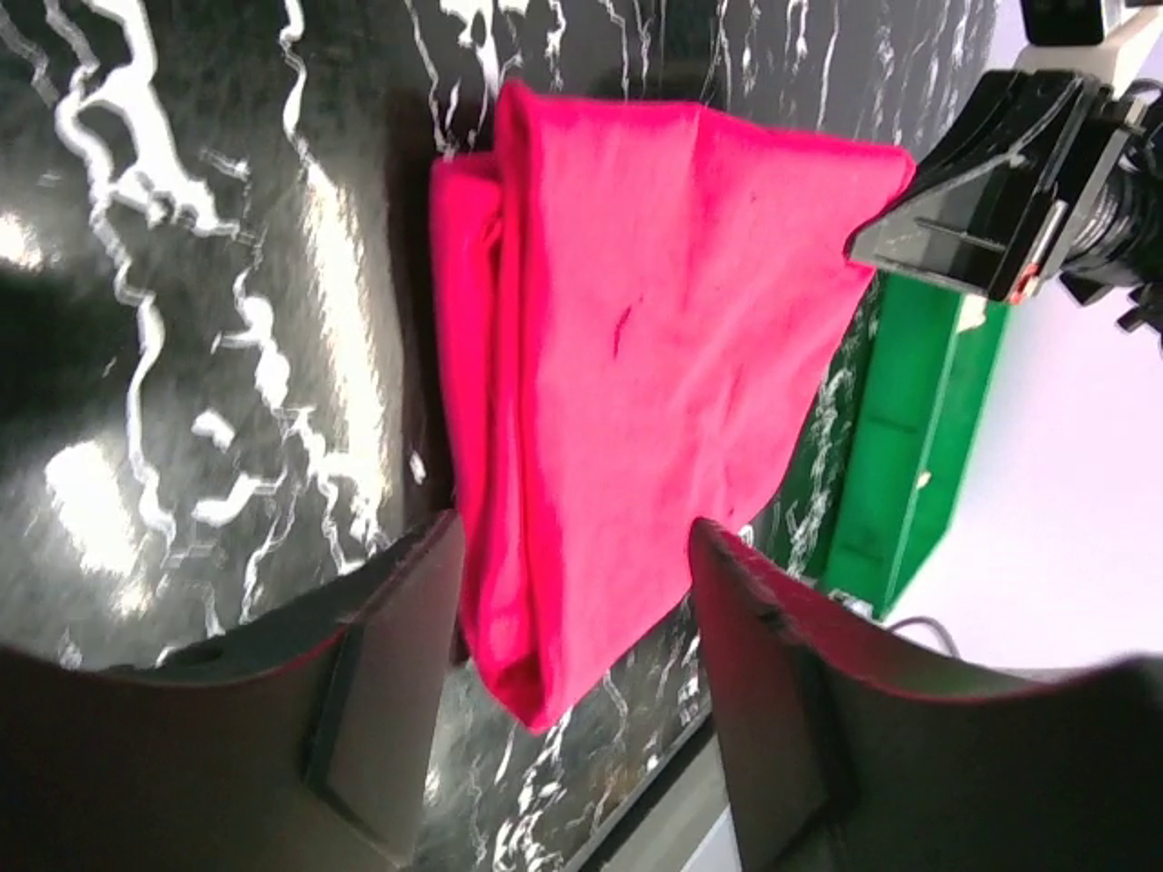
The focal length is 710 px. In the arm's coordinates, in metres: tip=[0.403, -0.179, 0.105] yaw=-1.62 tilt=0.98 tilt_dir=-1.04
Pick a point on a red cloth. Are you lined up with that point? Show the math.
Red cloth: at (647, 289)
Where the gripper would land if lowered vertically: (326, 431)
Offset right in the image ≈ 0.120 m
Offset up in the image ≈ 0.028 m
Image right, in the arm's axes = (cos(yaw), sin(yaw)) = (cos(-1.62), sin(-1.62)) = (-0.049, -0.999)
Image up, in the arm's axes = (-sin(yaw), cos(yaw)) = (0.999, -0.049)
Move = offset right × image right + offset up × image up = 0.120 × (-0.049, -0.999) + 0.028 × (0.999, -0.049) = (0.022, -0.121) m
Target = tip + move = (0.403, -0.179) + (0.022, -0.121) = (0.425, -0.300) m
Length of the move = √(0.022² + (-0.121)²) = 0.123 m
Lined up (within 0.02 m)? 0.123 ≥ 0.02, so no
